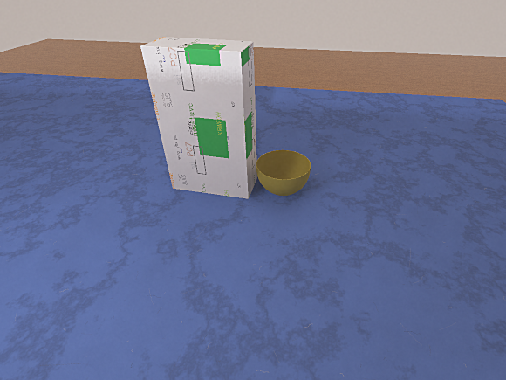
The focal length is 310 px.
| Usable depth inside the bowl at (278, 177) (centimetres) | 5 |
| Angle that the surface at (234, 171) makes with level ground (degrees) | 90 |
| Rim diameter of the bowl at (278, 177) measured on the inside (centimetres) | 9 |
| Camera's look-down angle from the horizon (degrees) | 38 |
